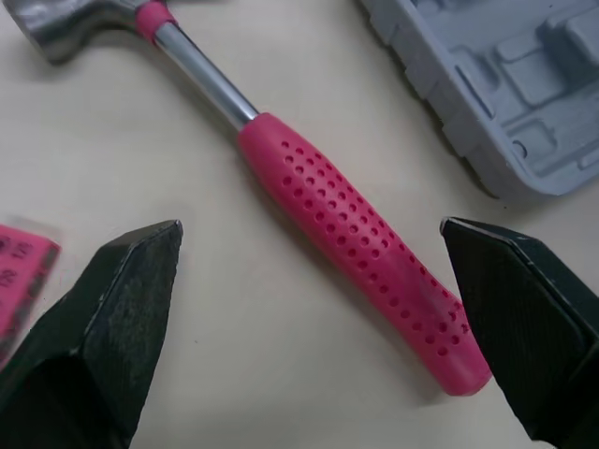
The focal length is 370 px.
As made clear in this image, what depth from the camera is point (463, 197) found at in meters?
0.132

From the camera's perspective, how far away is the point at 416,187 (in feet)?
0.427

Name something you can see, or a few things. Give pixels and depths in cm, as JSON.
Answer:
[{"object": "small pink packet", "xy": [19, 271], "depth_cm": 10.0}]

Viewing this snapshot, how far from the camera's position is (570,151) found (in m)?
0.137

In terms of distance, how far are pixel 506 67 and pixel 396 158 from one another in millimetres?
63

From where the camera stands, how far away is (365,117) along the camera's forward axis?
0.445ft

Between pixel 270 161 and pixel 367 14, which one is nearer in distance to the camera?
pixel 270 161

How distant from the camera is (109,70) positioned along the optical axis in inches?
4.97

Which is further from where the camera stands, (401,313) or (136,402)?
(401,313)

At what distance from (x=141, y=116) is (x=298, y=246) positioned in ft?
0.229

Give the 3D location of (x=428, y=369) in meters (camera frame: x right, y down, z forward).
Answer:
(0.040, 0.046, 0.113)

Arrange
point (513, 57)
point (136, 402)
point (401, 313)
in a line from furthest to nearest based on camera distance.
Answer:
point (513, 57) > point (401, 313) > point (136, 402)

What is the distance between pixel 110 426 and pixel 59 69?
0.392ft

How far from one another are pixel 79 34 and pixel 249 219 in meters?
0.085

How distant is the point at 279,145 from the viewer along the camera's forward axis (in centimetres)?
11.3

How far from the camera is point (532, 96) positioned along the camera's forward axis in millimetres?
141

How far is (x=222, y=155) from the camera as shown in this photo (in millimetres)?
125

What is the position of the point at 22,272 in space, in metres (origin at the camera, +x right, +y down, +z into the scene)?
(-0.077, 0.013, 0.100)
